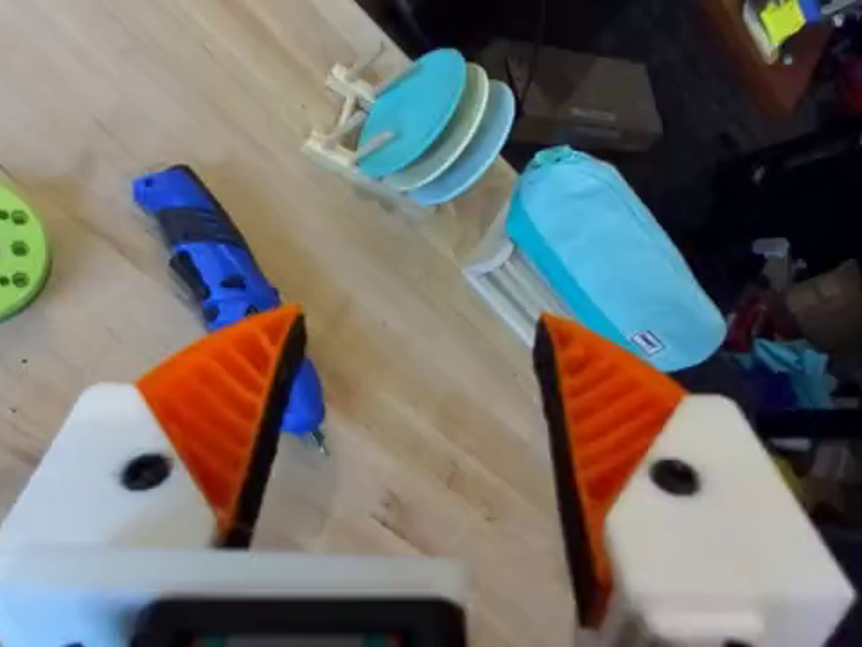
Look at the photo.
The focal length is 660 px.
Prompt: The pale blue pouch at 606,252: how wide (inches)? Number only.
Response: 4.1

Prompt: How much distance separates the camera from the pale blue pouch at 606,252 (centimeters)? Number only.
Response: 53.7

